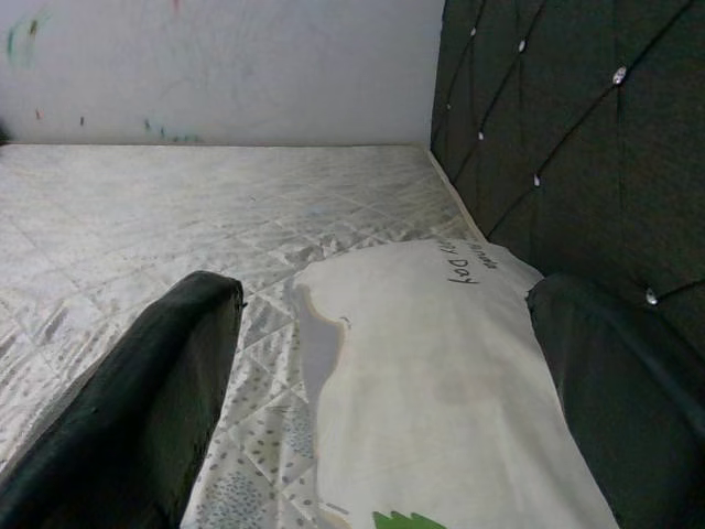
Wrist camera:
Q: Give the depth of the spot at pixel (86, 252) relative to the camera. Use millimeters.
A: Looks like 817mm.
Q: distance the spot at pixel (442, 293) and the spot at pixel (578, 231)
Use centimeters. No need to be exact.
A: 23cm or so.
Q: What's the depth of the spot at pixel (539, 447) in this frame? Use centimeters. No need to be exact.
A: 31cm from the camera.
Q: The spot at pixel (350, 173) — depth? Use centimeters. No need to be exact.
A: Depth: 115cm.
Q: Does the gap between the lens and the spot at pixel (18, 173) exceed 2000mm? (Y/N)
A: N
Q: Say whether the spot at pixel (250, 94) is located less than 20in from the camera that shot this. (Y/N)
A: N
